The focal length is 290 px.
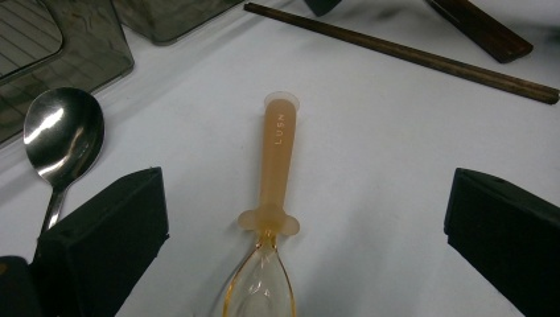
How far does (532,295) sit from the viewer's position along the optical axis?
0.204 feet

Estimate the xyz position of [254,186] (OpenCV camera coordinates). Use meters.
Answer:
(-0.012, 0.015, 0.146)

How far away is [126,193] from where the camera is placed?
69 mm

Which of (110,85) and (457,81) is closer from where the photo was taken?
(110,85)

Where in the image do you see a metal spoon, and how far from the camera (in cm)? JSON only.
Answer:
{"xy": [62, 132], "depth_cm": 13.8}

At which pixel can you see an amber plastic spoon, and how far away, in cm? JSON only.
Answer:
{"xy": [275, 164], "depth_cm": 13.9}

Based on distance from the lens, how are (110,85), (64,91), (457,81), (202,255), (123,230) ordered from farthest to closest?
1. (457,81)
2. (110,85)
3. (64,91)
4. (202,255)
5. (123,230)

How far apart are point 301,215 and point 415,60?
0.16m

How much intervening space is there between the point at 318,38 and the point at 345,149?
0.11 m

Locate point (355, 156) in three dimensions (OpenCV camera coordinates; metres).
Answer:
(0.044, -0.001, 0.163)

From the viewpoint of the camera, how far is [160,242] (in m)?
0.08

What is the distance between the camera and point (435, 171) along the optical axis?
0.16 meters

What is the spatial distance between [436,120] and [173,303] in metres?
0.18

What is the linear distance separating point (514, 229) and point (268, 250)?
8.3 centimetres

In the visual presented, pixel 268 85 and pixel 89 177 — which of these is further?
pixel 268 85

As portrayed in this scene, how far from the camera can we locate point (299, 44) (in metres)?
0.22

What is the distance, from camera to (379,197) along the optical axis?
14.9 cm

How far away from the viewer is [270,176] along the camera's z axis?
0.14 meters

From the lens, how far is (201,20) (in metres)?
0.22
